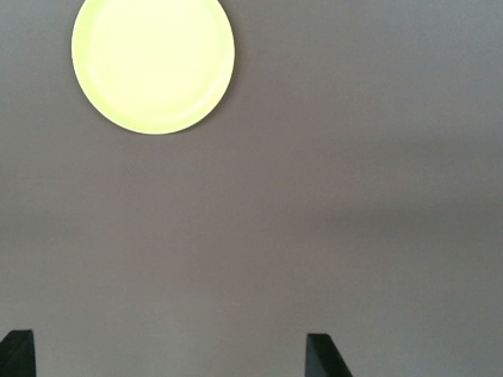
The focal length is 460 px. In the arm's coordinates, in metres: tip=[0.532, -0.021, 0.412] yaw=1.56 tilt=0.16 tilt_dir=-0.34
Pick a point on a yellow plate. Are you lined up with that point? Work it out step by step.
Yellow plate: pixel (153, 38)
Going straight down, the gripper lands at: (211, 135)
Offset right in the image ≈ -0.066 m
Offset up in the image ≈ 0.114 m
Image right, in the arm's axes = (cos(yaw), sin(yaw)) = (cos(1.56), sin(1.56)) = (0.011, 1.000)
Image up, in the arm's axes = (-sin(yaw), cos(yaw)) = (-1.000, 0.011)
Move = offset right × image right + offset up × image up = -0.066 × (0.011, 1.000) + 0.114 × (-1.000, 0.011) = (-0.115, -0.065) m
Target = tip + move = (0.532, -0.021) + (-0.115, -0.065) = (0.417, -0.086) m
Length of the move = √((-0.115)² + (-0.065)²) = 0.132 m
Lined up (within 0.02 m)? 0.132 ≥ 0.02, so no
